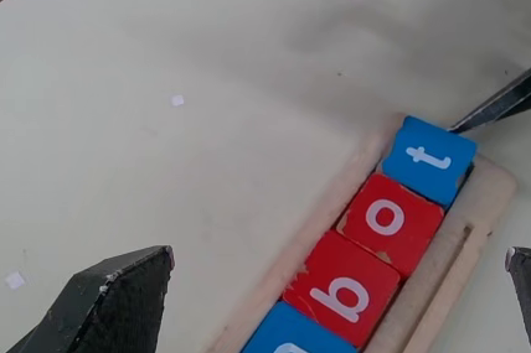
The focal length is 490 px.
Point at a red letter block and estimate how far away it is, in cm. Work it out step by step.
Location: (391, 221)
Endpoints: (353, 199), (427, 244)
Size in pixels = sqrt((427 - 353)^2 + (244 - 199)^2) = 87 px
True size ≈ 3.1 cm
Depth = focal length * true size / size in pixels = 490 * 3.1 / 87 = 17.5 cm
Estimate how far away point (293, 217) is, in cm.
17.8
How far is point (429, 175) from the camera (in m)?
0.184
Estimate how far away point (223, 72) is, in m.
0.203
